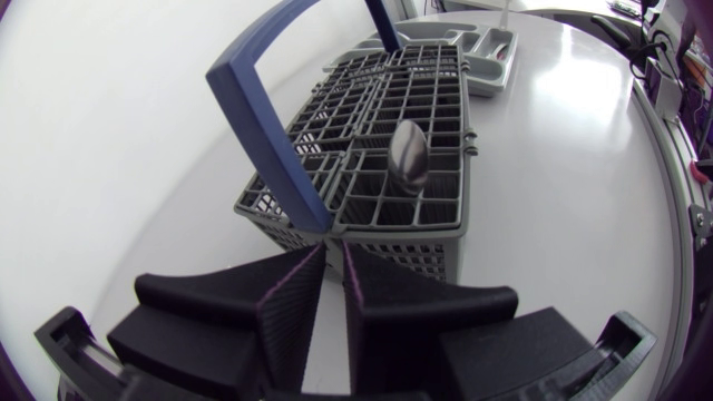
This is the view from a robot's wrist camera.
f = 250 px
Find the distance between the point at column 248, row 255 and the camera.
about 294 mm
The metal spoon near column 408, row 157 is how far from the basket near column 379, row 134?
about 63 mm
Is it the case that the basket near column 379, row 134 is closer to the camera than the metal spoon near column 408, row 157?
nope
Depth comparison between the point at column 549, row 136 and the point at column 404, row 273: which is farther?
the point at column 549, row 136
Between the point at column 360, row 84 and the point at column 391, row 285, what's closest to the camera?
the point at column 391, row 285
